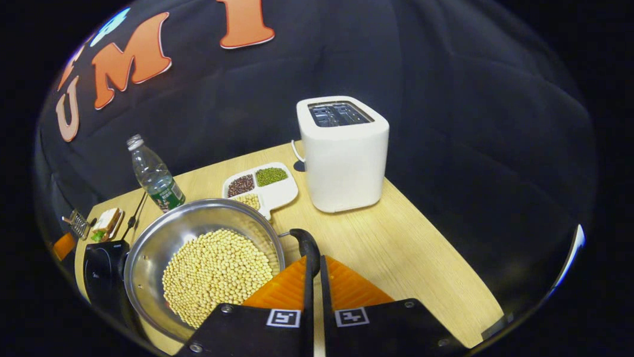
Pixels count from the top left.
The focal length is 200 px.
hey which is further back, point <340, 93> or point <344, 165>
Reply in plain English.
It's point <340, 93>.

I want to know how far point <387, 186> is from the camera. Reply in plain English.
Around 349 millimetres.

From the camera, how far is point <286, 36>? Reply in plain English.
I'd say 420 millimetres.

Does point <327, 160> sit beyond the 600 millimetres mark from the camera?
no

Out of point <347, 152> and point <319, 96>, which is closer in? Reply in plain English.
Point <347, 152>, I think.

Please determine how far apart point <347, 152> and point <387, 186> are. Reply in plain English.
That's roughly 160 millimetres.

